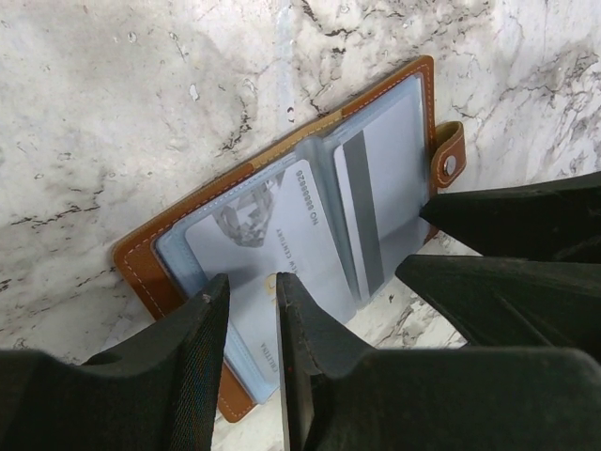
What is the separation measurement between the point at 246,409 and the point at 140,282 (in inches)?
3.30

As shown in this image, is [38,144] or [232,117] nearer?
[38,144]

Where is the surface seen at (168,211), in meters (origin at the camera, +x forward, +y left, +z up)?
(0.132, 0.044, 0.005)

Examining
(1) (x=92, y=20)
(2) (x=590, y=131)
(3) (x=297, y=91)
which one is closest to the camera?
(1) (x=92, y=20)

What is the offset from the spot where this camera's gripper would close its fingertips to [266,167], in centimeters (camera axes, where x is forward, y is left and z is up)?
(0.1, -0.5, 4.1)

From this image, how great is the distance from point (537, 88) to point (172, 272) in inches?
10.34

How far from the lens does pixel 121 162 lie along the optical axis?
4.70 inches

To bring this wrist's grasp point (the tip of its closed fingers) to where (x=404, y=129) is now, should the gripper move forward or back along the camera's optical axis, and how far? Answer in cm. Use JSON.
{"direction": "forward", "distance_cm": 4.2}

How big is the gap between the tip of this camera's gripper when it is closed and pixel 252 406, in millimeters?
69

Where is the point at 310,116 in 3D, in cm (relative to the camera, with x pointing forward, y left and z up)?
(16.1, -0.3, 4.2)

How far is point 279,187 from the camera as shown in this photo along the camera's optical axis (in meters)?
0.154

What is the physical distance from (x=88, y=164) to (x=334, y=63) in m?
0.099

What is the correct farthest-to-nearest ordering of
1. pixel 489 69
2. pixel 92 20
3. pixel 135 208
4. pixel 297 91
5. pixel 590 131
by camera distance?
pixel 590 131, pixel 489 69, pixel 297 91, pixel 135 208, pixel 92 20

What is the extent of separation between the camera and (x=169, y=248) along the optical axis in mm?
133

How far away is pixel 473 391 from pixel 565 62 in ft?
1.077

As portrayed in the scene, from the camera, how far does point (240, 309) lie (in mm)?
159

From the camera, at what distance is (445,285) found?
16.8 cm

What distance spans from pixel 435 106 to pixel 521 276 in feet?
0.324

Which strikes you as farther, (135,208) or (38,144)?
(135,208)

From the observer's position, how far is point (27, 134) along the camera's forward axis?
4.00 inches

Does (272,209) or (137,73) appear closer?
(137,73)

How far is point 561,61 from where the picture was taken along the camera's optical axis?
28.3cm

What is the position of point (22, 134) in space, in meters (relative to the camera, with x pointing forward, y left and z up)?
(0.101, 0.073, 0.024)

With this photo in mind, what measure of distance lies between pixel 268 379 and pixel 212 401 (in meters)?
0.076

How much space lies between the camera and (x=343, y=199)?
0.176m

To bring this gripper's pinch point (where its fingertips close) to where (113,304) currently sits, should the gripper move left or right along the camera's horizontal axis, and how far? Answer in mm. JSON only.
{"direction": "left", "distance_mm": 45}

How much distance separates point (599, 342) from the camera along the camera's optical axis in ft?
0.494
